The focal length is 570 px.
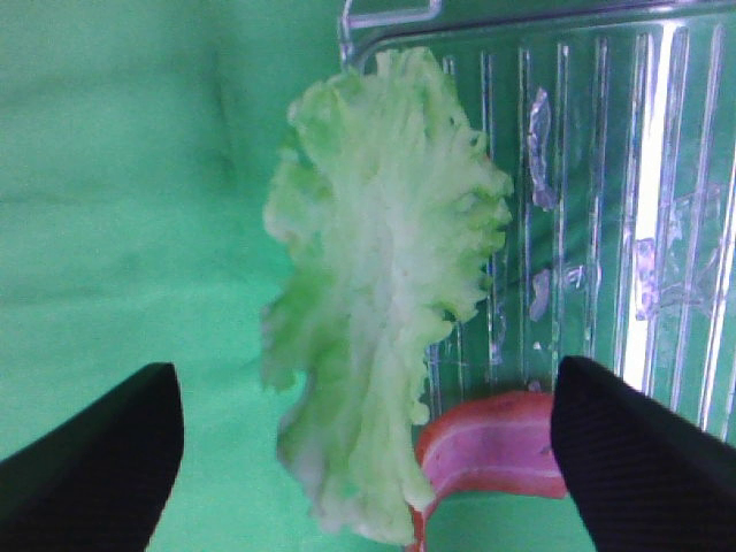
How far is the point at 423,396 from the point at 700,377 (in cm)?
10.1

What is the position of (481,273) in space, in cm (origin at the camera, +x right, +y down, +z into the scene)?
(3.9, 0.8, 19.2)

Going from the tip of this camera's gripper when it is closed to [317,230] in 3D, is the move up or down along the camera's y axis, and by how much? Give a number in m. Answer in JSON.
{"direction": "up", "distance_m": 0.036}

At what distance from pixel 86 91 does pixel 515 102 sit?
12.9 centimetres

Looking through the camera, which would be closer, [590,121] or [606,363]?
[590,121]

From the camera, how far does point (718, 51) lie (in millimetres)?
166

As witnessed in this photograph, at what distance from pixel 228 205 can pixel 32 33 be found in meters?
0.073

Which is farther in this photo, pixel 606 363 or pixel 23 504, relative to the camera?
pixel 606 363

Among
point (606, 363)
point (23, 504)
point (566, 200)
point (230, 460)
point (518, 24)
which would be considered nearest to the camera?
point (23, 504)

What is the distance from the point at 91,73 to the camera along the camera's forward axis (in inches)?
6.68

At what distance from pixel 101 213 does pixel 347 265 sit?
10.9 cm

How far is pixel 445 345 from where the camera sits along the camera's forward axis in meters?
0.203

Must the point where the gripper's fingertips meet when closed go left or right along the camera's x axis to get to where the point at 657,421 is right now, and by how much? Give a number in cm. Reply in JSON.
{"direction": "right", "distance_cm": 4.6}

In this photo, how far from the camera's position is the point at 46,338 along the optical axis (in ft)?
0.674

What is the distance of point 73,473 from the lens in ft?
0.259

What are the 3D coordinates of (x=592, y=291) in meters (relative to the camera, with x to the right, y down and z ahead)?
(0.078, 0.014, 0.196)

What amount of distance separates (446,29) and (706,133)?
87 mm

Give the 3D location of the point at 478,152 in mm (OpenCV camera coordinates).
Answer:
(35, -31, 176)

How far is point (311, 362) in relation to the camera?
0.109m

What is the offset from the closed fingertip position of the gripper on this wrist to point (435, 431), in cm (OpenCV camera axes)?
(2.5, 3.2, 7.9)

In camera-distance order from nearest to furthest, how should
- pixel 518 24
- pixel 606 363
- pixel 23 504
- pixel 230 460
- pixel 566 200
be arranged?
pixel 23 504, pixel 518 24, pixel 566 200, pixel 606 363, pixel 230 460

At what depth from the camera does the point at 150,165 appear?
0.592 feet

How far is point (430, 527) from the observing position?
0.789 feet

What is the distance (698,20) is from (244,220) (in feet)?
0.485

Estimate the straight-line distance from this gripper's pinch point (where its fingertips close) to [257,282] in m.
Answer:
0.087

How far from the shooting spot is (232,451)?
22.5 cm

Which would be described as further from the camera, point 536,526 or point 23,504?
point 536,526
